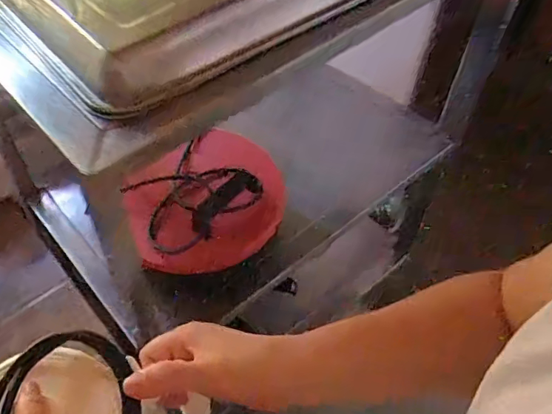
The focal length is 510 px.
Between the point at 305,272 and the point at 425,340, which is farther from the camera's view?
the point at 305,272

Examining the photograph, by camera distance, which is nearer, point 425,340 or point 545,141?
point 425,340

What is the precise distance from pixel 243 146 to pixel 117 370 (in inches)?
20.31

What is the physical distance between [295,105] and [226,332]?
489 mm

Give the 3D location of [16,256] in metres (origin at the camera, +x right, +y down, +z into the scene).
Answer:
(-0.497, 0.097, 0.908)

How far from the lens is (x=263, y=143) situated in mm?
820

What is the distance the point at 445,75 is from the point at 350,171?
0.20m

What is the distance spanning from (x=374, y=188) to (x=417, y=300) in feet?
1.46

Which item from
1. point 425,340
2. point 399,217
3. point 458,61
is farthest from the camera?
point 399,217

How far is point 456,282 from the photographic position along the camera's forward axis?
454mm

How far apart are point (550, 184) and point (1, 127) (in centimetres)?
87.6

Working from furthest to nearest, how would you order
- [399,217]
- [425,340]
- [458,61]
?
[399,217], [458,61], [425,340]

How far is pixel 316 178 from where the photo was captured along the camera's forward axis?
2.830 feet

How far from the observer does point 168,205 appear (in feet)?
2.30

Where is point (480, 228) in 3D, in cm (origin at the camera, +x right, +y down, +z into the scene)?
(32.1, 3.3, 88.7)

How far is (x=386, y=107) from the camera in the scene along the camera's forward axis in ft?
2.72

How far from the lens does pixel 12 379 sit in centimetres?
31.2

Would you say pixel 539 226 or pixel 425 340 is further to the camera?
pixel 539 226

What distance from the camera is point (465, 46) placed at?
77.6cm

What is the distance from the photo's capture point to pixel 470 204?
87.5cm

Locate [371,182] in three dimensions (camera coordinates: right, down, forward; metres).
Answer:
(0.152, -0.042, 0.875)

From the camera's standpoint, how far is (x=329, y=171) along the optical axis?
2.826 ft

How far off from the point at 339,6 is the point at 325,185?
370 mm
